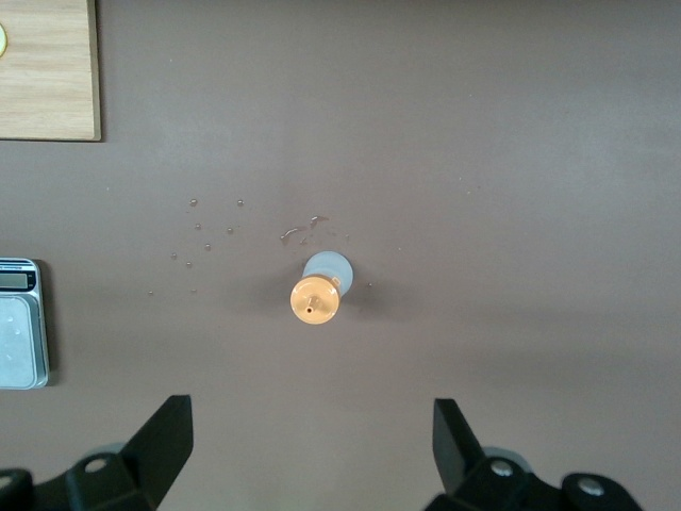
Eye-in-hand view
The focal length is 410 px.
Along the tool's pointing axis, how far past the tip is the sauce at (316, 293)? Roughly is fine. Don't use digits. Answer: Eleven inches.
